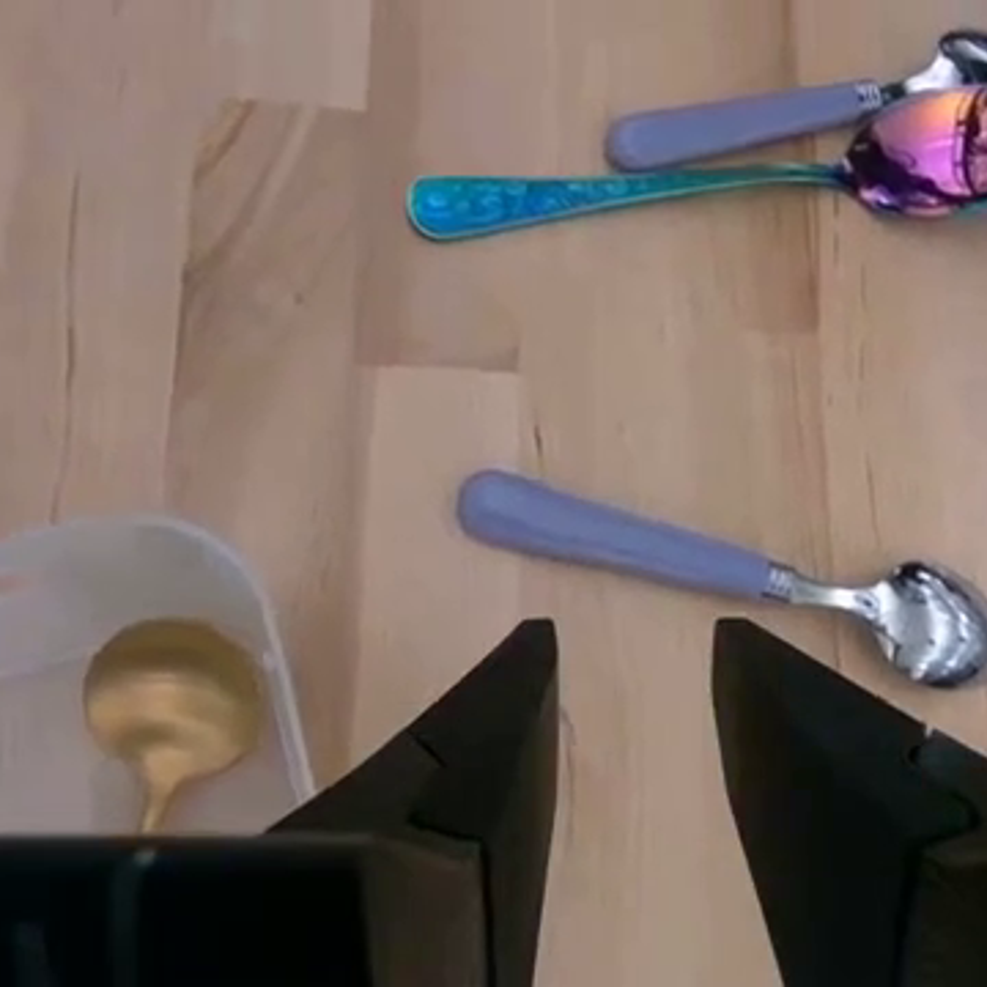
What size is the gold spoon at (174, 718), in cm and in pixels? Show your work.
Real size ~ 3.9 cm
Edge pixels: (110, 640), (218, 771)
Size in pixels = sqrt((218 - 110)**2 + (771 - 640)**2) = 170 px
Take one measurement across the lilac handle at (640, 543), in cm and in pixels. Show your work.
Real size ~ 8.7 cm
Edge pixels: (460, 498), (768, 576)
Size in pixels = sqrt((768 - 460)**2 + (576 - 498)**2) = 318 px
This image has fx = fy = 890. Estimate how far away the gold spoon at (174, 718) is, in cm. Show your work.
Distance from the camera = focal length * real size / size in pixels = 890 * 3.9 / 170 = 20.4 cm
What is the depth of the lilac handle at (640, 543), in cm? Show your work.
Distance from the camera = focal length * real size / size in pixels = 890 * 8.7 / 318 = 24.3 cm
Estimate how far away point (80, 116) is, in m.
0.241
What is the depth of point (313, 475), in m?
0.232
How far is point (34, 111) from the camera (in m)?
0.239
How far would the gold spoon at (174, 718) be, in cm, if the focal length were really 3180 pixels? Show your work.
Distance from the camera = focal length * real size / size in pixels = 3180 * 3.9 / 170 = 73.0 cm
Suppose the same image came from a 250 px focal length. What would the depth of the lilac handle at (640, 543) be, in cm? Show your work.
Distance from the camera = focal length * real size / size in pixels = 250 * 8.7 / 318 = 6.8 cm
